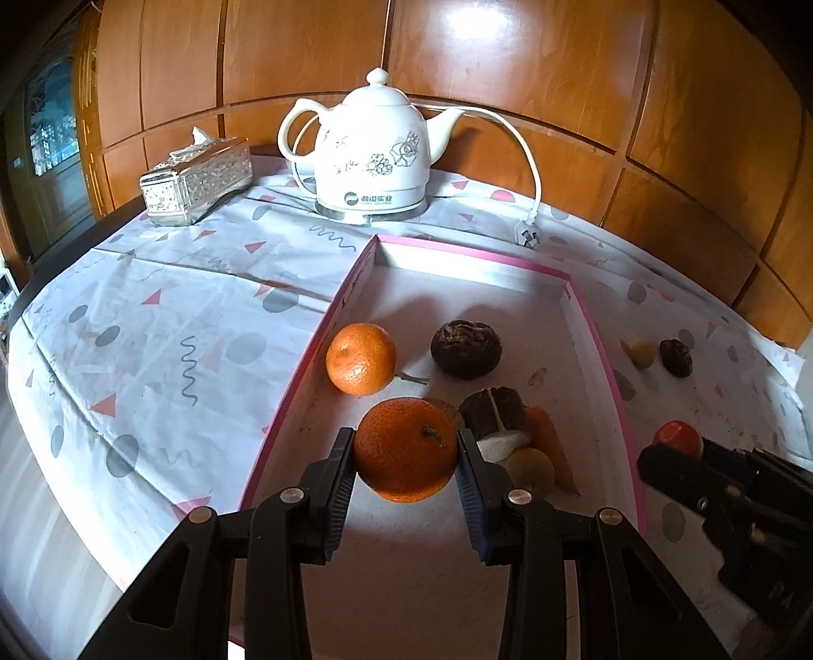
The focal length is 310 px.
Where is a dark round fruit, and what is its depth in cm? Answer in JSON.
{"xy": [466, 348], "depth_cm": 18.5}
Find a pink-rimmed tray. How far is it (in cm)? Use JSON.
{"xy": [305, 356], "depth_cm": 16.1}
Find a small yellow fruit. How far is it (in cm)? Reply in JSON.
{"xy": [531, 470], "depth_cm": 13.6}
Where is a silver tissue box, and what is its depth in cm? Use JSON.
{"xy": [196, 175], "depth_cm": 31.7}
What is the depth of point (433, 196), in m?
0.430
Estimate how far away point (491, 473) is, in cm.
8.9
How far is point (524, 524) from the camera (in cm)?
6.5
